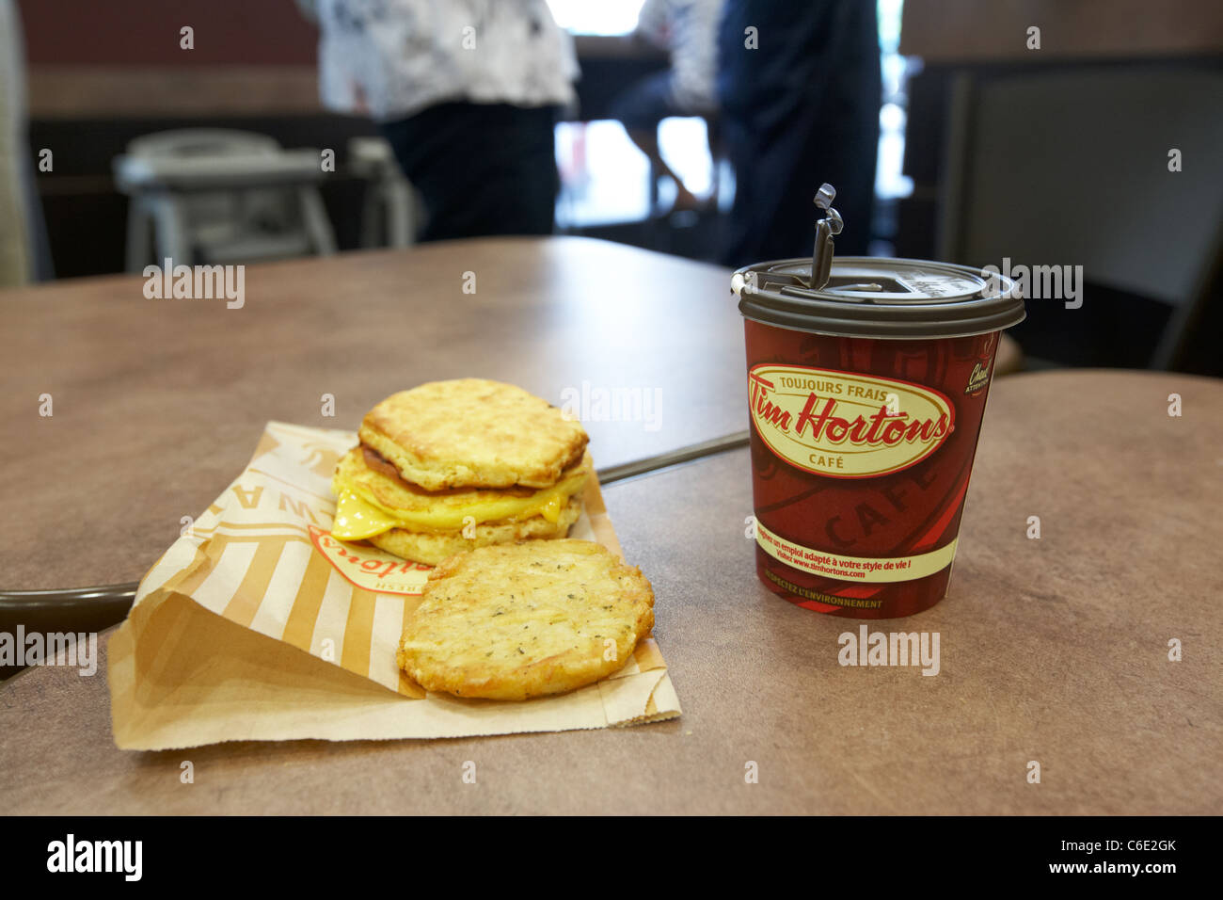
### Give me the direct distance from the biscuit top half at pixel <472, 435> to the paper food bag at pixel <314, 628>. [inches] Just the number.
3.7

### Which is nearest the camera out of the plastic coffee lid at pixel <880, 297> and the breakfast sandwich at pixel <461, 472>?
plastic coffee lid

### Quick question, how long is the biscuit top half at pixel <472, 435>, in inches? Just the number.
3.2

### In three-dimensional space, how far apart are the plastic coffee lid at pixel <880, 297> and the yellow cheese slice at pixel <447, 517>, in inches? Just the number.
6.4

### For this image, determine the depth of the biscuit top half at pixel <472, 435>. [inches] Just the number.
16.3

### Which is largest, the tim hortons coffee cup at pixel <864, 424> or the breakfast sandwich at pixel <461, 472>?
tim hortons coffee cup

